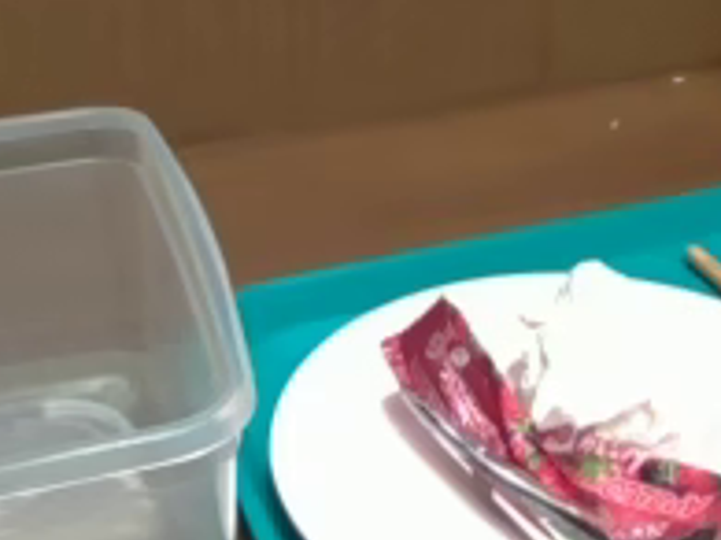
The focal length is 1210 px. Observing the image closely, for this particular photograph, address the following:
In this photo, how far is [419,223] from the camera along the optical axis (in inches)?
21.24

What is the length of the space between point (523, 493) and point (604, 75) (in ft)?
1.291

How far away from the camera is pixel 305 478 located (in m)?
0.358

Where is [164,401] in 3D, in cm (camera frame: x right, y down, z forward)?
(-6.1, 4.1, 37.4)

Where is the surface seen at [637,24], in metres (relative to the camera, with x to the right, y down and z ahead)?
(0.154, -0.137, 0.676)

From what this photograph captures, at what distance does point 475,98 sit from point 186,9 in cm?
16.9

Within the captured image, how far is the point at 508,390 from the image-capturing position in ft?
1.218

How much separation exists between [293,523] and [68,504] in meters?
0.110

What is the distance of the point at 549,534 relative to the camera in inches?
13.31

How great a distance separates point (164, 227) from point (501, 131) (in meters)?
0.337

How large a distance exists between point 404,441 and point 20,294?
0.445ft

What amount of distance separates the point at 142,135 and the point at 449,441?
0.436ft

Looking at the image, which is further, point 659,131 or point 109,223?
point 659,131

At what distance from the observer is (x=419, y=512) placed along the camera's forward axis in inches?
14.17

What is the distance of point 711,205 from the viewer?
514mm

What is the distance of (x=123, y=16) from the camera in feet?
1.934

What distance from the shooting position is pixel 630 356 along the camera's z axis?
423 mm

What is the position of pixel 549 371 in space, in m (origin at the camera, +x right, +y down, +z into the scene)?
(0.065, 0.035, 0.417)

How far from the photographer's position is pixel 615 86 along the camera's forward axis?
0.678 meters
